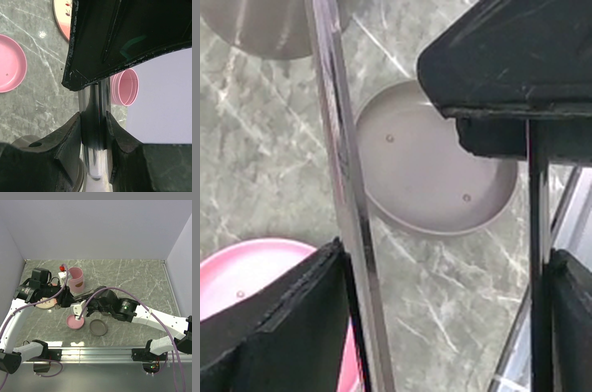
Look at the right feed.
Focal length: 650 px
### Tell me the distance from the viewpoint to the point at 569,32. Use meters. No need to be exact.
Somewhere near 0.12 m.

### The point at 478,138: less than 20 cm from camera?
Yes

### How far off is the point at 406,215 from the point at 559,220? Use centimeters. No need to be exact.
It comes to 12 cm.

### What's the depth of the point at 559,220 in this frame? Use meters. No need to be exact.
The depth is 0.47 m.

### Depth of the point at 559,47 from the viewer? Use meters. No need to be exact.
Maybe 0.12 m.

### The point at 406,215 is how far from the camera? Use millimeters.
It's 434 mm away.

